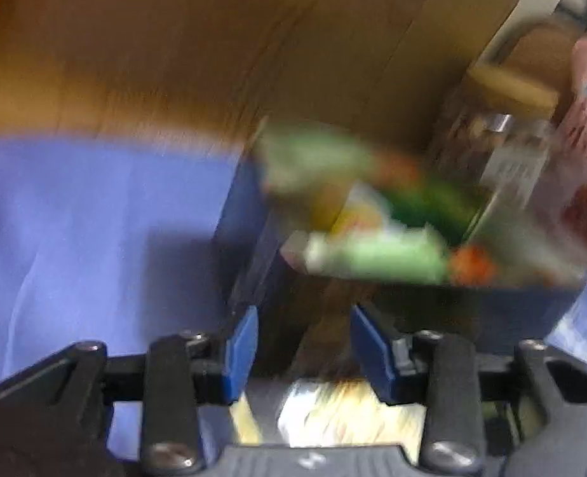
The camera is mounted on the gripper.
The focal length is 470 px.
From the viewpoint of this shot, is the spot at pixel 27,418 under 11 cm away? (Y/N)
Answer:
Y
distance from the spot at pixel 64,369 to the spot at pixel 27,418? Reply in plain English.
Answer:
roughly 2.1 cm
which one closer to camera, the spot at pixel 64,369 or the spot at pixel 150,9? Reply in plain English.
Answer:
The spot at pixel 64,369, I think.
